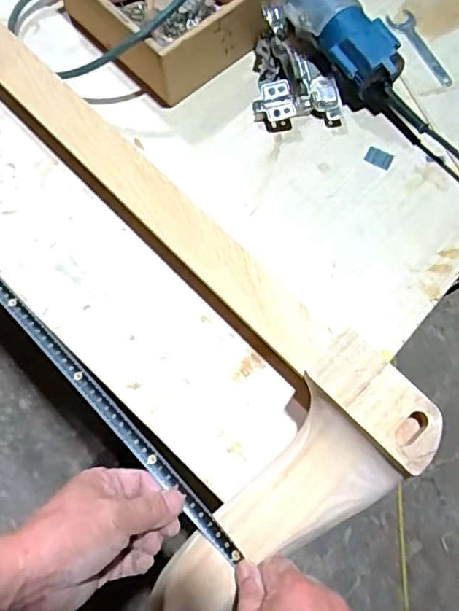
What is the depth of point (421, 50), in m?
0.675
